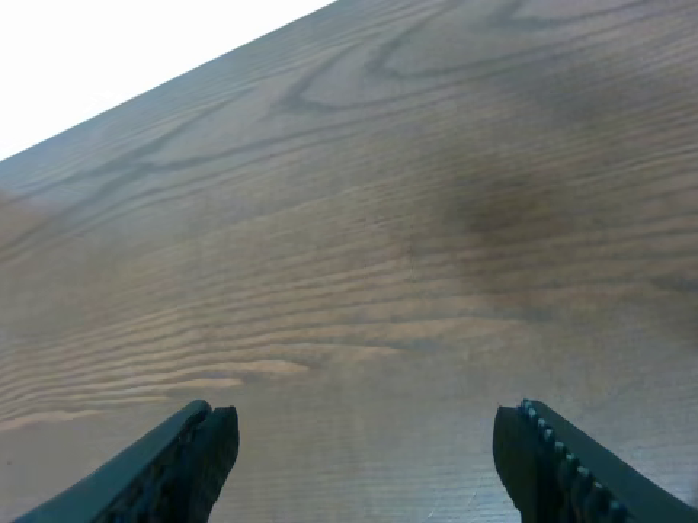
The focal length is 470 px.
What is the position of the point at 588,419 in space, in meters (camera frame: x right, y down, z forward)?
(0.142, 0.093, 0.272)

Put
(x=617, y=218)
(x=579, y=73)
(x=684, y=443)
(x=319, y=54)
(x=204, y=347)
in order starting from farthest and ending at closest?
(x=319, y=54) → (x=204, y=347) → (x=579, y=73) → (x=617, y=218) → (x=684, y=443)

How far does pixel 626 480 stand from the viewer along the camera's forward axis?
0.062m

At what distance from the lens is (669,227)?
283mm

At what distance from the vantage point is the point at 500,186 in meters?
0.337

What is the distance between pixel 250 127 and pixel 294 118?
1.92 inches

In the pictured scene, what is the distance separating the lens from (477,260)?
0.329 meters

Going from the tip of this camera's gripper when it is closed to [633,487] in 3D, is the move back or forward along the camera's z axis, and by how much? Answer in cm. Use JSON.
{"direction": "back", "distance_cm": 3.5}

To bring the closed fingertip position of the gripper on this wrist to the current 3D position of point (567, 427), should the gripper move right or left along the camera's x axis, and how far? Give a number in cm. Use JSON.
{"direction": "right", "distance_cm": 3.4}

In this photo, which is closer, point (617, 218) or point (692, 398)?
point (692, 398)

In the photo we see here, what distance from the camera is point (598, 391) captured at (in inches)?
10.80

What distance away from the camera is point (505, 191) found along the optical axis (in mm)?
335

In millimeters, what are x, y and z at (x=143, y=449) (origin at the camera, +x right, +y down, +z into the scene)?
(-31, 29, 73)

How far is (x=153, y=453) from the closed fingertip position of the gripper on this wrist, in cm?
4.0

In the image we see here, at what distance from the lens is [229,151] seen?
46.3cm

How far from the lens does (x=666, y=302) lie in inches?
10.72

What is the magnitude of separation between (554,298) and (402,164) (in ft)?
0.514

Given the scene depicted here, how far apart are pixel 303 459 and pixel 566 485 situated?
11.64 inches

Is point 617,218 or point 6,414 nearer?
point 617,218

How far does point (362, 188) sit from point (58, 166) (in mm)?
410

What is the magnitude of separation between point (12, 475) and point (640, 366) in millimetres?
545

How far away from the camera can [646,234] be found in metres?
0.288

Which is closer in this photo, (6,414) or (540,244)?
(540,244)

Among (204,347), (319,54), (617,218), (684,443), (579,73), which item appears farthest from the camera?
(319,54)

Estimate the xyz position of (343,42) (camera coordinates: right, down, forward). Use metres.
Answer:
(-0.004, -0.205, 0.442)

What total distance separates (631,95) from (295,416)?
0.330 meters

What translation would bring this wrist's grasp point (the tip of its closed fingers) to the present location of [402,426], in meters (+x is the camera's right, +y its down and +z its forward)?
(0.033, 0.078, 0.222)
